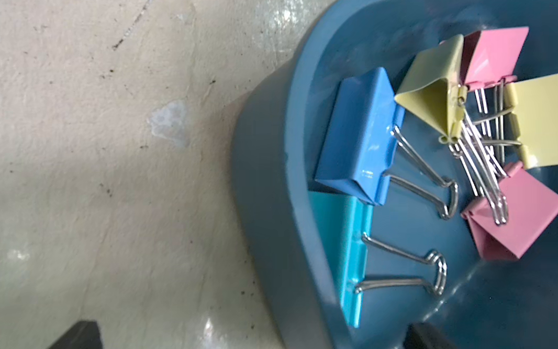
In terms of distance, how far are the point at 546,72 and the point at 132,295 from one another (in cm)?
25.3

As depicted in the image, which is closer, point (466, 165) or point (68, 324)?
point (68, 324)

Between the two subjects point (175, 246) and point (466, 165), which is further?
point (466, 165)

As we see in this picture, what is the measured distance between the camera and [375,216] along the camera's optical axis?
174mm

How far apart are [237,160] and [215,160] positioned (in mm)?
15

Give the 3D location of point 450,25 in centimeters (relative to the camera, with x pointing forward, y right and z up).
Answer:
(19.9, 9.8, 8.0)

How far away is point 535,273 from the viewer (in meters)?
0.199

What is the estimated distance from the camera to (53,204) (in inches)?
4.40

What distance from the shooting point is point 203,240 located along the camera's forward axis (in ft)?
0.445

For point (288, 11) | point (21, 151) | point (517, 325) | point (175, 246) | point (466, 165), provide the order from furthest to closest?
point (466, 165)
point (517, 325)
point (288, 11)
point (175, 246)
point (21, 151)

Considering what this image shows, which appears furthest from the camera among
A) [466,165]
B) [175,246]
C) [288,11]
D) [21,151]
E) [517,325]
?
[466,165]

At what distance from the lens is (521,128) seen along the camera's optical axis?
20.8 centimetres

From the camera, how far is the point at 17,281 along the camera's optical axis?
107mm

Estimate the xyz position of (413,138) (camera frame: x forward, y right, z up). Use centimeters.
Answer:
(18.9, 7.1, 1.9)

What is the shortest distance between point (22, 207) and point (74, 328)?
43 mm

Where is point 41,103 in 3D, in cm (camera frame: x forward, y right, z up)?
(11.0, -7.8, 2.2)

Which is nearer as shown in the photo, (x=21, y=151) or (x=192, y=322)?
(x=21, y=151)

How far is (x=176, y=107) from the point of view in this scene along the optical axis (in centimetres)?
13.1

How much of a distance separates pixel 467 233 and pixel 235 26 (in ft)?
0.543

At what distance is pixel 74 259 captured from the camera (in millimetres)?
114

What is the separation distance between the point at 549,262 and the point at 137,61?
229 millimetres

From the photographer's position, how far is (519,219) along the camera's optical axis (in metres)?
0.196

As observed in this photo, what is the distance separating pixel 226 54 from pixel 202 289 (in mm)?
87
